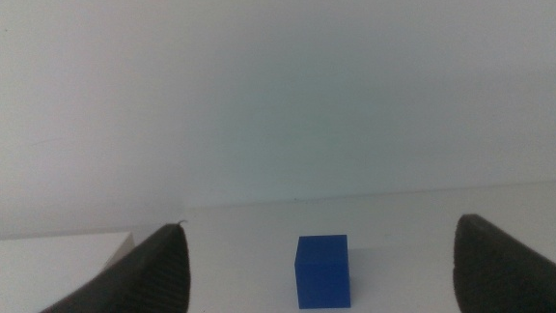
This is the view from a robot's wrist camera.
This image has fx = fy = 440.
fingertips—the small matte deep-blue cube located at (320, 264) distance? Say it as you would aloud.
thirty centimetres
